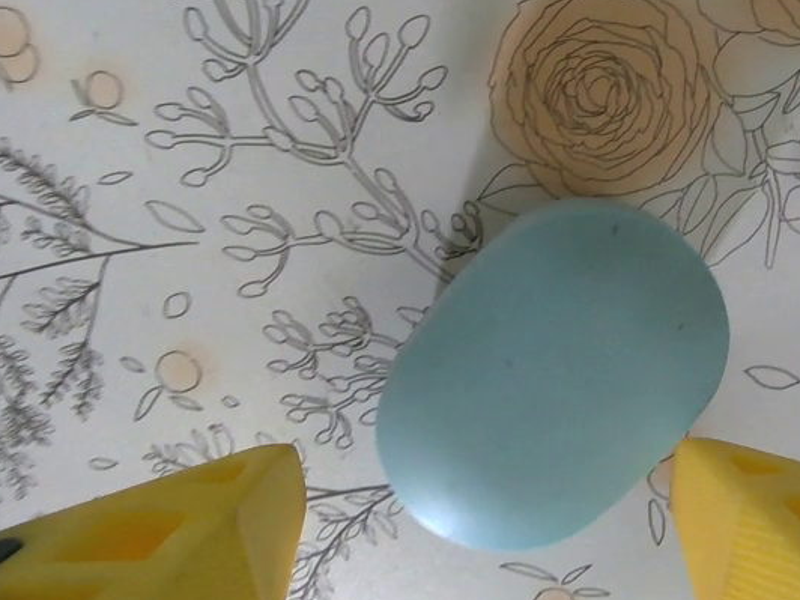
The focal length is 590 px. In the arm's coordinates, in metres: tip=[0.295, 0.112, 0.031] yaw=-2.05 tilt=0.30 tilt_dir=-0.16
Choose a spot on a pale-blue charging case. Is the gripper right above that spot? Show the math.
Pale-blue charging case: pixel (560, 339)
Spot straight below the gripper: (488, 471)
Error right in the image ≈ 0.011 m
Error up in the image ≈ 0.027 m
Image right, in the arm's axes = (cos(yaw), sin(yaw)) = (cos(-2.05), sin(-2.05)) = (-0.461, -0.887)
Image up, in the arm's axes = (-sin(yaw), cos(yaw)) = (0.887, -0.461)
Move = error right × image right + error up × image up = 0.011 × (-0.461, -0.887) + 0.027 × (0.887, -0.461) = (0.019, -0.022) m
Goal = tip + move = (0.295, 0.112) + (0.019, -0.022) = (0.314, 0.090) m
Length of the move = √(0.019² + (-0.022)²) = 0.029 m
Lined up (within 0.02 m)? 0.029 ≥ 0.02, so no
